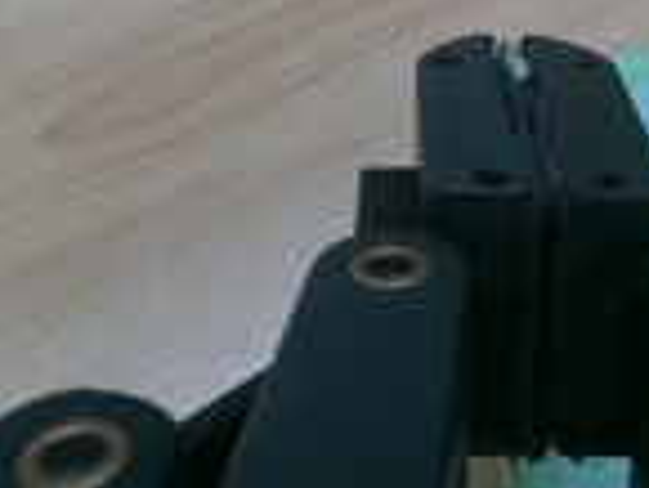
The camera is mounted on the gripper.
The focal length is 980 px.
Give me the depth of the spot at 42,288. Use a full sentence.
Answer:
The estimated depth of the spot at 42,288 from the camera is 17.9cm.
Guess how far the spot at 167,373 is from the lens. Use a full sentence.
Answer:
The range from the camera to the spot at 167,373 is 17.2cm.
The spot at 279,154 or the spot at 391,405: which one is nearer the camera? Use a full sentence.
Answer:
From the camera's viewpoint, the closer of the spot at 279,154 and the spot at 391,405 is the spot at 391,405.
